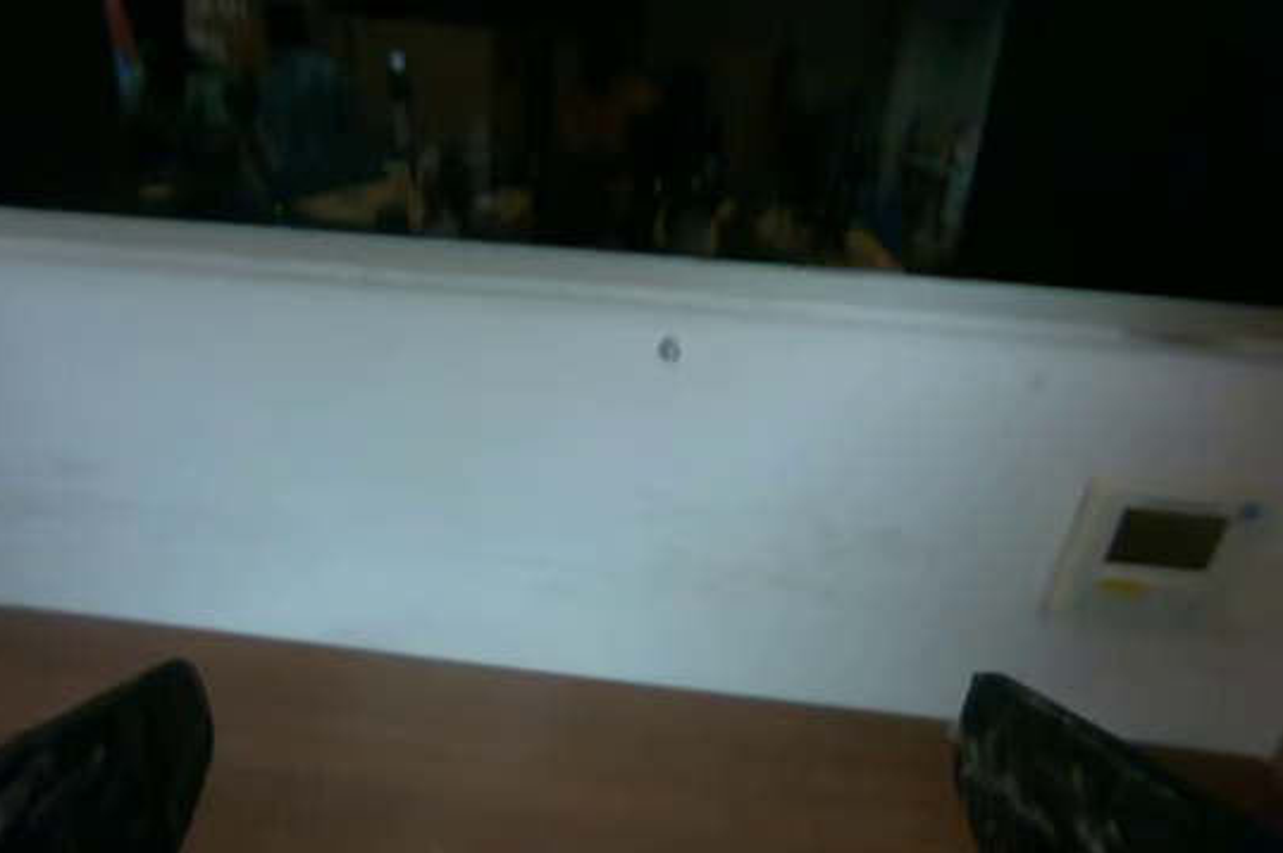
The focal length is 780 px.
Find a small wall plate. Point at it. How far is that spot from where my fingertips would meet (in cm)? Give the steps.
Where the fingertips would meet: at (588, 711), depth ≈ 9.5 cm
Small wall plate: at (1157, 546), depth ≈ 60.9 cm
Forward = object depth − fingertip depth = 60.9 − 9.5 = 51.4 cm
Right of the fingertips ≈ 45.1 cm
Down from the fingertips ≈ 6.0 cm
Distance = √(forward² + right² + down²) = √(51.4² + 45.1² + 6.0²) = 68.6 cm
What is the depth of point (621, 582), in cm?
68.5
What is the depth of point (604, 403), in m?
0.617
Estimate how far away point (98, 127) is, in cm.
63.1
